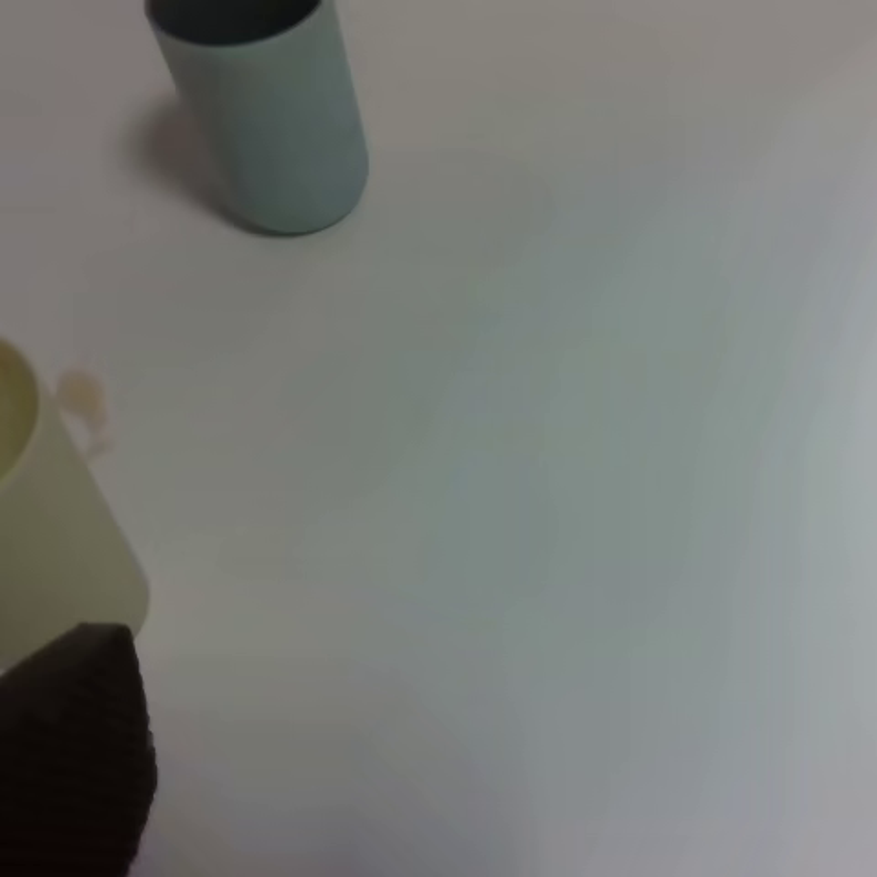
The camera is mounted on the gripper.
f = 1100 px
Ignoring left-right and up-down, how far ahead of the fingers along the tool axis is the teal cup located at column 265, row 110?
roughly 32.5 cm
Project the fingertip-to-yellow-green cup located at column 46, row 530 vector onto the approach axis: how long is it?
roughly 16.2 cm
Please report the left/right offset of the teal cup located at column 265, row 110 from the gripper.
left 11.9 cm
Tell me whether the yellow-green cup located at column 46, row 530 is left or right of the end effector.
left
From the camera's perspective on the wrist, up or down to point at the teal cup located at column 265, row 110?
up
